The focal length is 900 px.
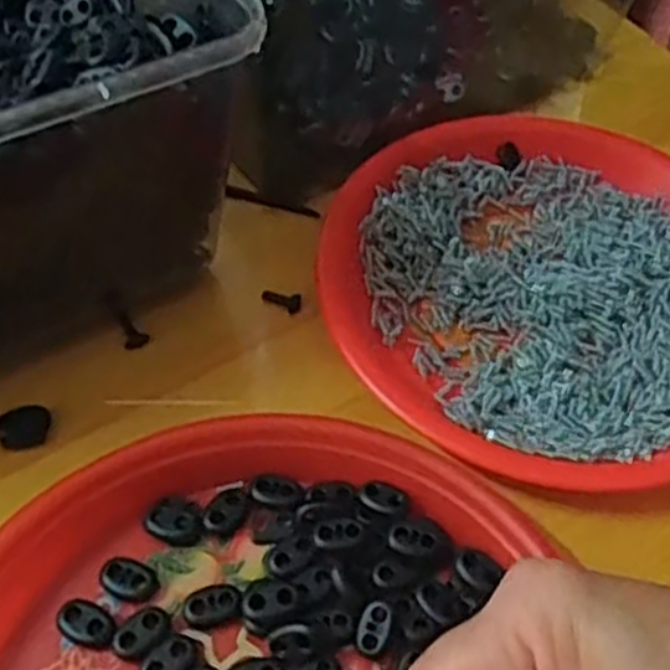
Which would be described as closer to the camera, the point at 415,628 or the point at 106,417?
the point at 415,628

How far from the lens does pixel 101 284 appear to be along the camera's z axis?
1.407 ft

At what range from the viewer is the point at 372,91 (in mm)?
498

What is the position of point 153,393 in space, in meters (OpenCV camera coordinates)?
(-0.080, 0.026, 0.403)

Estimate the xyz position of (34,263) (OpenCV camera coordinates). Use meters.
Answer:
(-0.137, -0.033, 0.420)

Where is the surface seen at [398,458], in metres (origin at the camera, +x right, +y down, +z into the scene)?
(0.026, 0.050, 0.359)

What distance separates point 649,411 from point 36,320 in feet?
0.914

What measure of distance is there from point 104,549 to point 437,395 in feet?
0.508

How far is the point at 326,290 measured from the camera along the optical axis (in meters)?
0.422

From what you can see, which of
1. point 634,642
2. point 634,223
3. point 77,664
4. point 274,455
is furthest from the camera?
point 634,223

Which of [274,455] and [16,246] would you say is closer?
[274,455]

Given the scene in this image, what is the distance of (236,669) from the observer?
0.325 meters

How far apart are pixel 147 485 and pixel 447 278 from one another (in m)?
0.175

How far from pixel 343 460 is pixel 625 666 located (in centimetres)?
16.9

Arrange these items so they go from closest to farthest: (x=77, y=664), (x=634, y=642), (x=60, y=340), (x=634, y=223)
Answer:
(x=634, y=642), (x=77, y=664), (x=60, y=340), (x=634, y=223)

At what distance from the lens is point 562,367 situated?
15.98 inches

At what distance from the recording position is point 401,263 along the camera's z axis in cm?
44.3

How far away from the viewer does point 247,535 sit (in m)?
0.357

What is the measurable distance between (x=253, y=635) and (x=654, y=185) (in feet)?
1.064

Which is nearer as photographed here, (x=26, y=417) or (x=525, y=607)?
(x=525, y=607)

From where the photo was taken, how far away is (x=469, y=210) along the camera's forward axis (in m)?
0.475

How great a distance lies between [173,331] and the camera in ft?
1.392

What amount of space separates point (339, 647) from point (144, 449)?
4.20 inches
